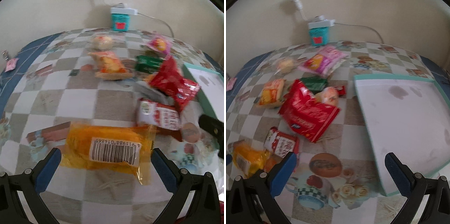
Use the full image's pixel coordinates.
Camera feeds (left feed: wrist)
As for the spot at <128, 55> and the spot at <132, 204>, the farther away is the spot at <128, 55>.
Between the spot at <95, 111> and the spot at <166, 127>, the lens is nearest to the spot at <166, 127>.
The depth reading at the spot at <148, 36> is 37 centimeters.
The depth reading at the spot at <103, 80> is 20 centimeters.
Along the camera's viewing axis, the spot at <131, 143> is 10 centimeters out.
